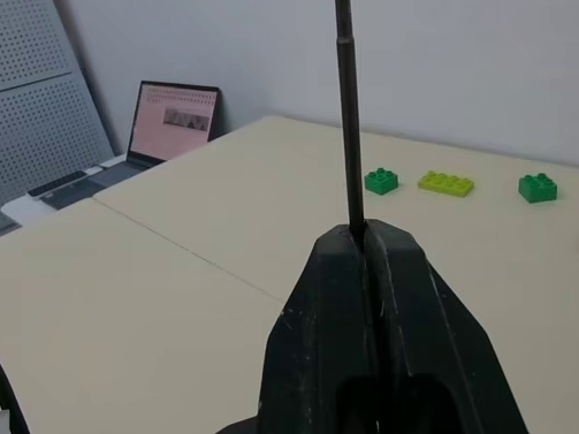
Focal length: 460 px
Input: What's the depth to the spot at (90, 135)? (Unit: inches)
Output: It's about 56.7 inches away.
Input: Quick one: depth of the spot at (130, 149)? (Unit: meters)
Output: 1.190 meters.
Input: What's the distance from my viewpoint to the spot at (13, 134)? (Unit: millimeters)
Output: 1305 millimeters, roughly.
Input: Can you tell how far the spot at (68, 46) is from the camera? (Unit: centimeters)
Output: Its depth is about 133.4 centimeters.
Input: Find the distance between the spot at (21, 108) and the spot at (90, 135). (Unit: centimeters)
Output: Approximately 20.1 centimeters.
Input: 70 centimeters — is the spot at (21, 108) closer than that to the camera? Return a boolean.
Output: False
